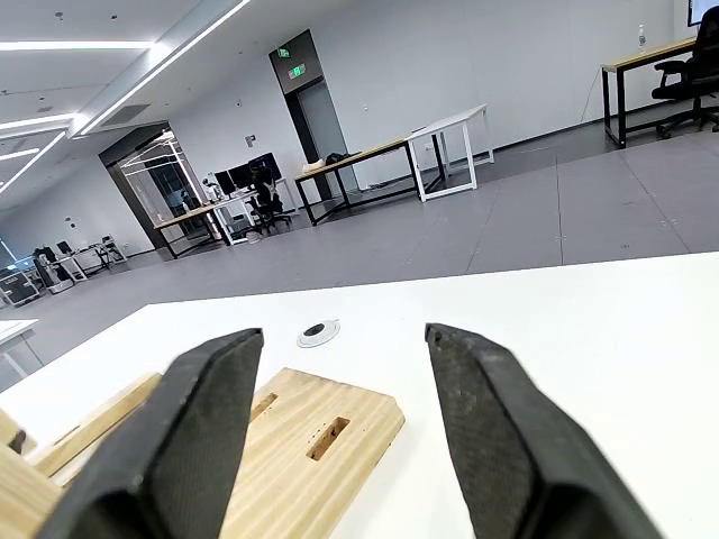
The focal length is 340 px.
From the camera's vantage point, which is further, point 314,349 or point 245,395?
point 314,349

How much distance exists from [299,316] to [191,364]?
0.44m

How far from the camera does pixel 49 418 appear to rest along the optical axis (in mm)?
516

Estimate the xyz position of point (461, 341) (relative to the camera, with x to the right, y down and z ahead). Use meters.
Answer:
(0.024, 0.010, 0.077)

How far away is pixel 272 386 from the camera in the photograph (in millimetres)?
295

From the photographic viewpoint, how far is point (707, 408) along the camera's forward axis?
0.647 ft

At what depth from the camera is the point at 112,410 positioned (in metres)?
0.39

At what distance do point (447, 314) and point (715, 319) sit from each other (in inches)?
8.20

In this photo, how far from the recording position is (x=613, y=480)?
0.05 m

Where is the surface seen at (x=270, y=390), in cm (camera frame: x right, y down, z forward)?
(-7.2, 8.0, 29.1)

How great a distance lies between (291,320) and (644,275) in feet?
1.34

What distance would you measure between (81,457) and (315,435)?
28.7 cm

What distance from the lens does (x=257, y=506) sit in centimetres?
19.4

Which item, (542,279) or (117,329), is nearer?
(542,279)

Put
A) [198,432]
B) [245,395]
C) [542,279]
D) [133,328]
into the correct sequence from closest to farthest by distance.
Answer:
1. [198,432]
2. [245,395]
3. [542,279]
4. [133,328]

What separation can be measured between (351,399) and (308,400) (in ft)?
0.12

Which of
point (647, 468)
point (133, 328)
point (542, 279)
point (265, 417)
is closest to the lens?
point (647, 468)

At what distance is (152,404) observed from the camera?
6.1 cm

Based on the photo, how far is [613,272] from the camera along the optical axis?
1.095 feet

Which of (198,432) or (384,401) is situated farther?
(384,401)

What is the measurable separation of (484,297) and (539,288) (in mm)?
55

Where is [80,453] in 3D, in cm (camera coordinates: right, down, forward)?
(-28.6, 16.2, 35.2)

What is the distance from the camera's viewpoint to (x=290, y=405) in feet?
0.86
